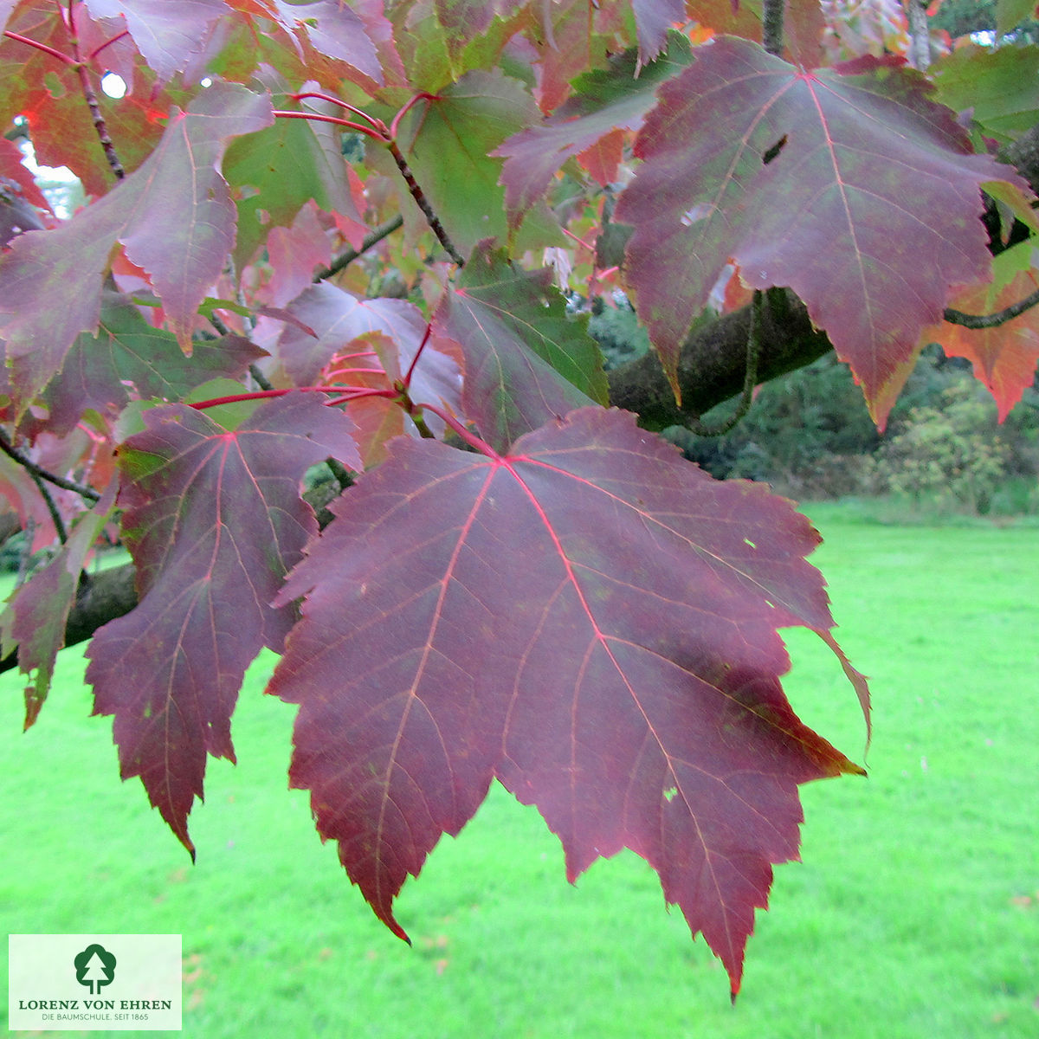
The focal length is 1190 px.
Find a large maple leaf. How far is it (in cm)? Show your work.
Location: (561, 661)
Edge pixels: (282, 599), (861, 770)
Span in the image = √((861 − 282)² + (770 − 599)²) = 604 px
Physical span ≈ 11.1 cm
Depth = focal length × physical span ÷ span in the image = 1190 × 11.1 ÷ 604 = 21.9 cm
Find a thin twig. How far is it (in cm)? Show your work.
Location: (746, 378)
Edge pixels: (717, 435), (764, 294)
Span in the image = √((764 − 717)² + (435 − 294)²) = 149 px
Physical span ≈ 4.0 cm
Depth = focal length × physical span ÷ span in the image = 1190 × 4.0 ÷ 149 = 31.9 cm
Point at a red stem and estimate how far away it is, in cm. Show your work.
Location: (281, 393)
Edge pixels: (188, 405), (394, 390)
Span in the image = √((394 − 188)² + (405 − 390)²) = 207 px
Physical span ≈ 4.9 cm
Depth = focal length × physical span ÷ span in the image = 1190 × 4.9 ÷ 207 = 28.2 cm
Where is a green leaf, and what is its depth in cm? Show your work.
Location: (516, 349)
Edge pixels: (473, 254), (551, 417)
Span in the image = √((551 − 473)² + (417 − 254)²) = 181 px
Physical span ≈ 4.3 cm
Depth = focal length × physical span ÷ span in the image = 1190 × 4.3 ÷ 181 = 28.3 cm
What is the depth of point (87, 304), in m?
0.247
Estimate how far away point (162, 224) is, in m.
0.248
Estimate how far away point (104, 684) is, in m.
0.243
